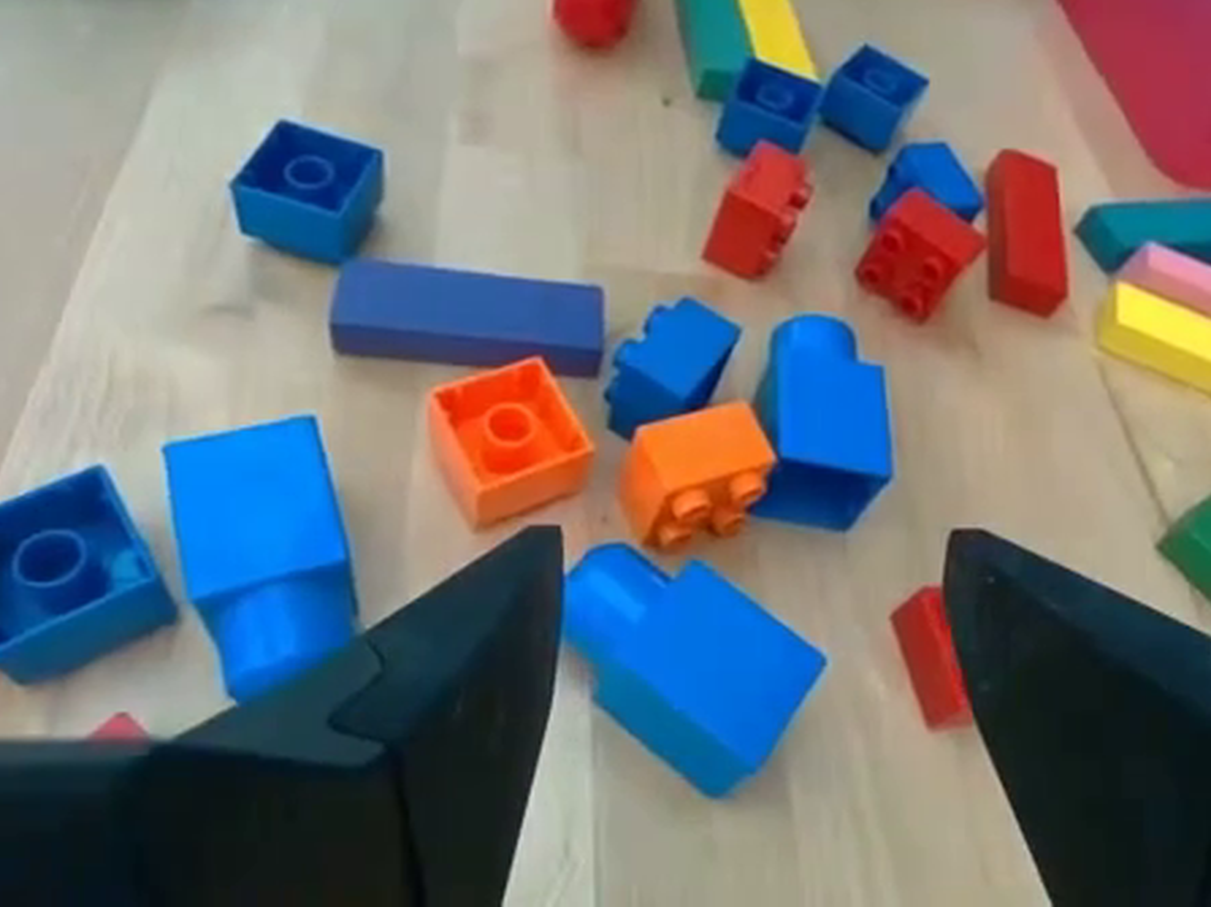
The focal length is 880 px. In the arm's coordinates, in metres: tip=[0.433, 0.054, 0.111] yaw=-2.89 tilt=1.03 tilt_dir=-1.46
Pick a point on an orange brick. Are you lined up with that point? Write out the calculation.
Orange brick: pixel (697, 469)
Spot straight below the gripper: (610, 818)
Error right in the image ≈ 0.012 m
Error up in the image ≈ 0.073 m
Image right, in the arm's axes = (cos(yaw), sin(yaw)) = (cos(-2.89), sin(-2.89)) = (-0.969, -0.249)
Image up, in the arm's axes = (-sin(yaw), cos(yaw)) = (0.249, -0.969)
Move = error right * image right + error up * image up = 0.012 * (-0.969, -0.249) + 0.073 * (0.249, -0.969) = (0.007, -0.074) m
Goal = tip + move = (0.433, 0.054) + (0.007, -0.074) = (0.440, -0.020) m
Distance to move = sqrt(0.007^2 + (-0.074)^2) = 0.074 m
Lined up (within 0.02 m)? 0.074 >= 0.02, so no
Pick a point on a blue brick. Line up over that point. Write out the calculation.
Blue brick: pixel (694, 661)
Spot straight below the gripper: (610, 818)
Error right in the image ≈ 0.012 m
Error up in the image ≈ 0.026 m
Image right, in the arm's axes = (cos(yaw), sin(yaw)) = (cos(-2.89), sin(-2.89)) = (-0.969, -0.249)
Image up, in the arm's axes = (-sin(yaw), cos(yaw)) = (0.249, -0.969)
Move = error right * image right + error up * image up = 0.012 * (-0.969, -0.249) + 0.026 * (0.249, -0.969) = (-0.005, -0.028) m
Goal = tip + move = (0.433, 0.054) + (-0.005, -0.028) = (0.428, 0.026) m
Distance to move = sqrt((-0.005)^2 + (-0.028)^2) = 0.028 m
Lined up before moving (within 0.02 m)? 0.028 >= 0.02, so no
